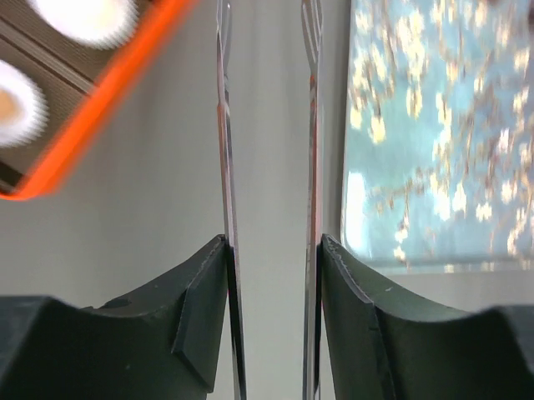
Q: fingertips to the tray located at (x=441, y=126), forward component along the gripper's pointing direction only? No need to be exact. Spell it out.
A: twenty-three centimetres
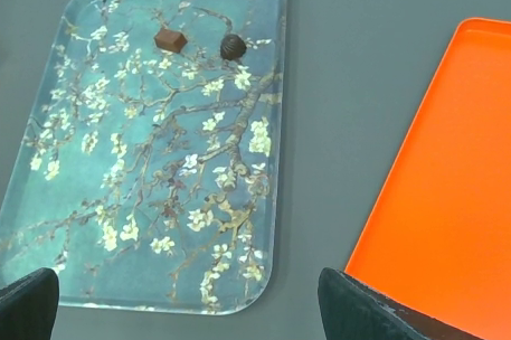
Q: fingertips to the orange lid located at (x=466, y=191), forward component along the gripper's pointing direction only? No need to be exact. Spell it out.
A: seventeen centimetres
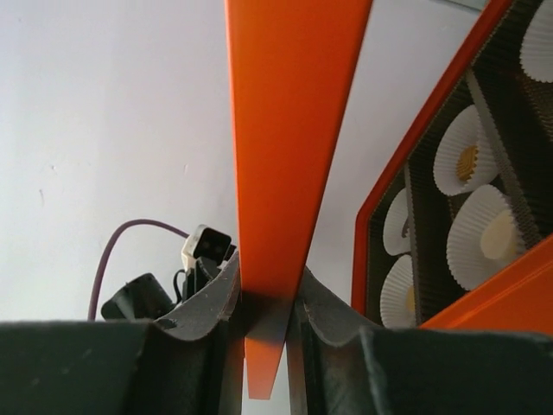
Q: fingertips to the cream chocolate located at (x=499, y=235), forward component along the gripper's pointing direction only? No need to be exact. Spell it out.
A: five centimetres
